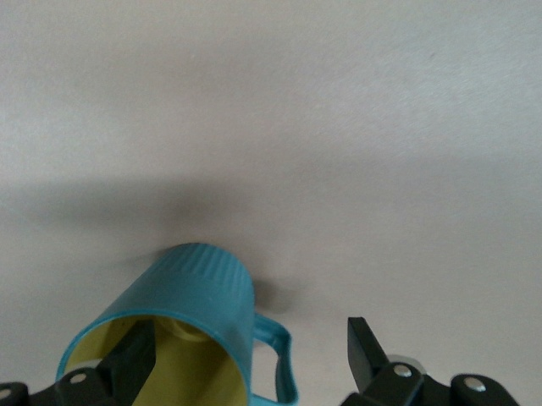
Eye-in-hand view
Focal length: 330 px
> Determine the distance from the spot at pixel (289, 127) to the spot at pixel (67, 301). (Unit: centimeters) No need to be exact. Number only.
20
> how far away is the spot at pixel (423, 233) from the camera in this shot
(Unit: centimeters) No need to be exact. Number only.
22
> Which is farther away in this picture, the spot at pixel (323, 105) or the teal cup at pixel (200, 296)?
spot at pixel (323, 105)
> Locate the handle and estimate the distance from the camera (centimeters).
(283, 355), 21cm
